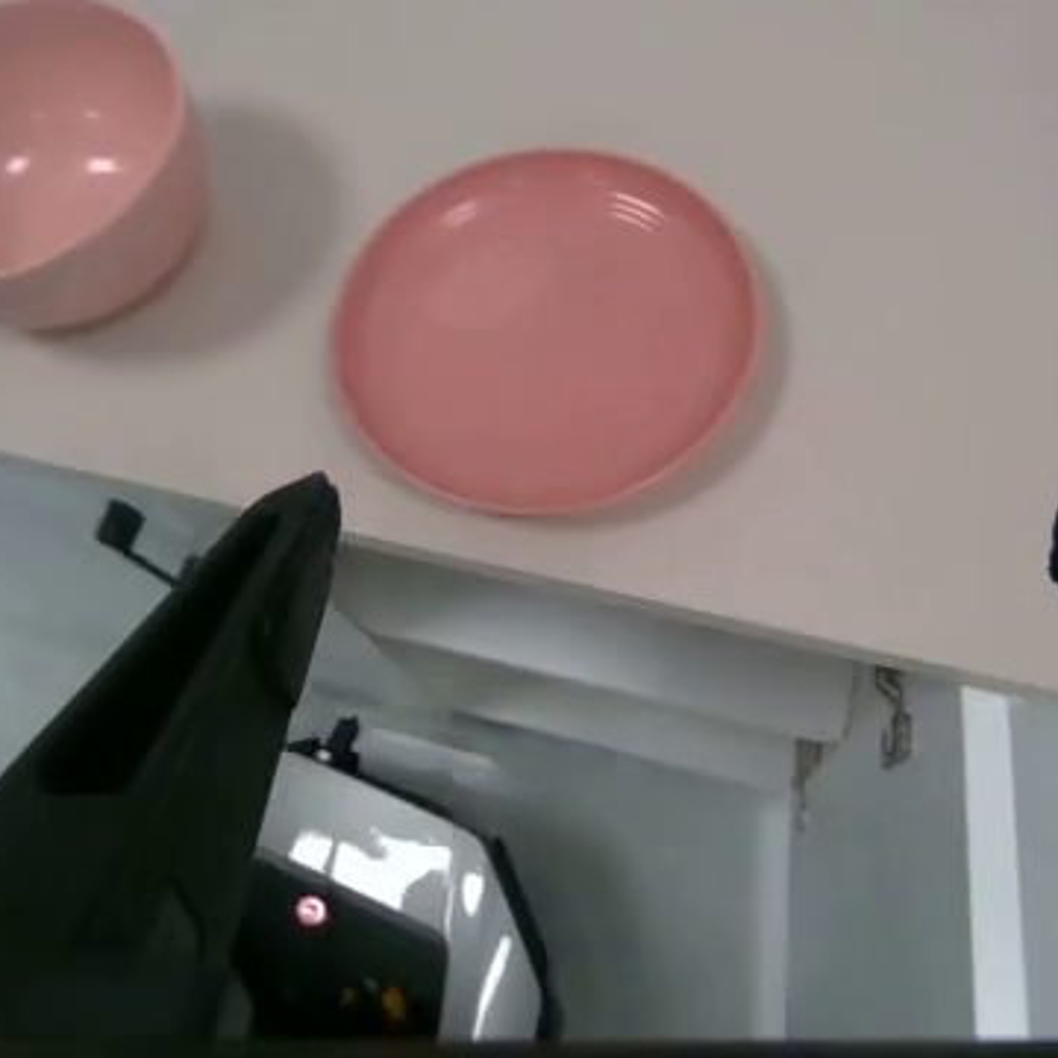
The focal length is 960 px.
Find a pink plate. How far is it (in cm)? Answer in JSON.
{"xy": [545, 324], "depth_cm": 40.8}
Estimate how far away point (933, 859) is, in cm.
38.2
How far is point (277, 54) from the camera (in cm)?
47.7
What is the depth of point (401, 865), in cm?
100.5
